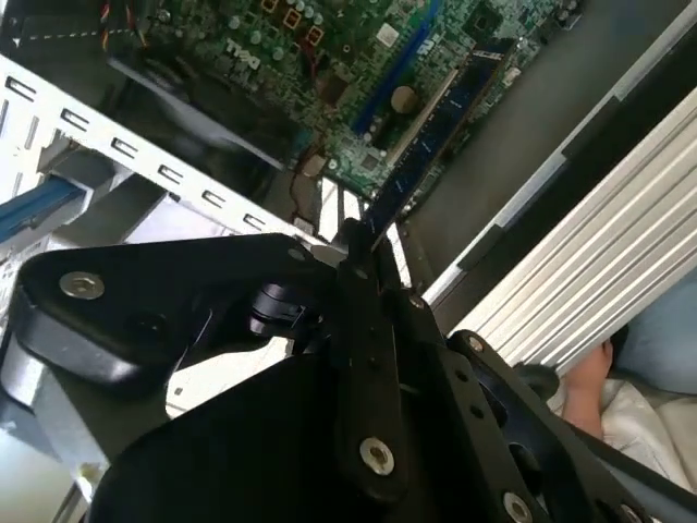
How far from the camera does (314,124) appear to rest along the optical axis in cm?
34.4

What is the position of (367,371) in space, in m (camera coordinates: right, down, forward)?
(0.004, 0.020, 0.078)

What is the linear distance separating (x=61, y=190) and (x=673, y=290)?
3.482ft

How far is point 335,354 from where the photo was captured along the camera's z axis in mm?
83

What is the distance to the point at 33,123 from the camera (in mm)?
240

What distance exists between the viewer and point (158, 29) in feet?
1.007

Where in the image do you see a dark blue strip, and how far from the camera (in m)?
(436, 121), 0.140 m

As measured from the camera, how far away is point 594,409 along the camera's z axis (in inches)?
35.41

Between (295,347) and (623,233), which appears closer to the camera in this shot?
(295,347)

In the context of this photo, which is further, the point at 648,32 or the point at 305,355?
the point at 648,32

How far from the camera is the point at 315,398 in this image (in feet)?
0.258

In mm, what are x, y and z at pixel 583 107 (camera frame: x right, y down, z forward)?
(134, -87, 242)

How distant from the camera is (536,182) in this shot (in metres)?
0.213

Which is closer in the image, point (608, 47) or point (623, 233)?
point (608, 47)

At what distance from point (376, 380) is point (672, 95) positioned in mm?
203

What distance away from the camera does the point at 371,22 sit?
1.012ft

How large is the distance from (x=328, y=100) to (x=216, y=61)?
0.288 ft

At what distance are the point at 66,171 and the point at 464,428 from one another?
1.206ft
